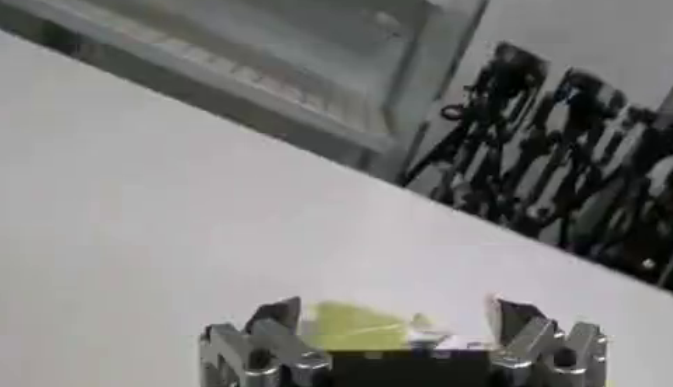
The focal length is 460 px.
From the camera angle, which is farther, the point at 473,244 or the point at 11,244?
the point at 473,244

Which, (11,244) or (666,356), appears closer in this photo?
(11,244)

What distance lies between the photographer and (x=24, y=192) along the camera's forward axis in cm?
35.0

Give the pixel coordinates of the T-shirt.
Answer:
[362, 326]

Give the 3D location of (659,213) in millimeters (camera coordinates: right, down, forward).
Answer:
(1027, 65, 1390)

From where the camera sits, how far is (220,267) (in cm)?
36.4

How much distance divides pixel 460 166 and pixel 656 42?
3.472 ft

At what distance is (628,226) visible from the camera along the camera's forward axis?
1.383m

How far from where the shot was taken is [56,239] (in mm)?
322

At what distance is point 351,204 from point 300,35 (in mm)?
977

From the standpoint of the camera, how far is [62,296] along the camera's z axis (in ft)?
0.926

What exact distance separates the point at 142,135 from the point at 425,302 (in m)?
0.340

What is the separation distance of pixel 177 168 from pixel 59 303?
0.699 ft

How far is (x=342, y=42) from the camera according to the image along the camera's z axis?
1411 mm

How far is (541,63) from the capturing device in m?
1.098

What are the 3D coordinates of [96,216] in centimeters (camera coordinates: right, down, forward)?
(-17.9, 1.7, 35.8)

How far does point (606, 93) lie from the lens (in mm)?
1264

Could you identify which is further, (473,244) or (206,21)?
(206,21)
